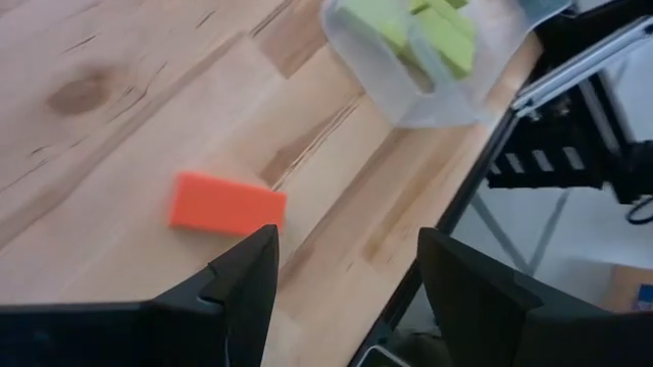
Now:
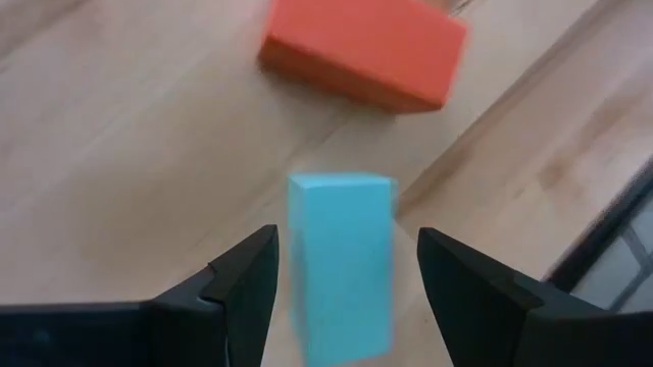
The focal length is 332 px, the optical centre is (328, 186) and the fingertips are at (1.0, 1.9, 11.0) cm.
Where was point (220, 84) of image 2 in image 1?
[144, 241]
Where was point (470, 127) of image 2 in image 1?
[310, 234]
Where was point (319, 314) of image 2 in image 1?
out of view
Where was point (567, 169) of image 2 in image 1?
[380, 245]
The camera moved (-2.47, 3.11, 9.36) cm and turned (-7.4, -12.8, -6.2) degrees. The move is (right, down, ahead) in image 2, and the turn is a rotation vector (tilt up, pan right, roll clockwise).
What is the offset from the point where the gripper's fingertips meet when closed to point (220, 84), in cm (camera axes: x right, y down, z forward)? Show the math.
Match in image 1: (144, 241)
Lens distortion: small
With the camera's turn undone = (144, 241) rotated by (7.4, 12.8, 6.2) degrees = (231, 180)
Shift in y = 180 - 84 = 96 px
Pixels from centre = 180 - 186 = -6 px
Depth = (focal length * move down - pixels from centre * move ahead) / shift = (332 * 3.11 - (-6) * 9.36) / 96 = (1032.52 - (-56.16)) / 96 = 1088.68 / 96 = 11.3 cm
Right of the camera = (x - centre x) * depth / focal length = (220 - 328) * 11.3 / 332 = -3.7 cm
Down from the camera = (y - centre y) * depth / focal length = (84 - 186) * 11.3 / 332 = -3.5 cm
From the fingertips = (right, down, depth) - fingertips = (-3.7, -3.5, 11.3) - (1.0, 1.9, 11.0) = (-4.7, -5.4, 0.3) cm
If I closed now, would that point be between the fingertips? no
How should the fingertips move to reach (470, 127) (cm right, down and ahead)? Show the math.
Match in image 1: (310, 234)
Lens distortion: small
With the camera's turn undone = (310, 234) rotated by (7.4, 12.8, 6.2) degrees = (382, 193)
Shift in x = 382 - 470 = -88 px
Pixels from centre = 382 - 328 = 54 px
Depth = (focal length * move right - pixels from centre * move ahead) / shift = (332 * (-2.47) - 54 * 9.36) / (-88) = (-820.04 - 505.44) / (-88) = -1325.48 / (-88) = 15.1 cm
Right of the camera = (x - centre x) * depth / focal length = (470 - 328) * 15.1 / 332 = 6.5 cm
Down from the camera = (y - centre y) * depth / focal length = (127 - 186) * 15.1 / 332 = -2.7 cm
From the fingertips = (right, down, depth) - fingertips = (6.5, -2.7, 15.1) - (1.0, 1.9, 11.0) = (5.5, -4.6, 4.1) cm
If I closed now, would that point be between the fingertips? no
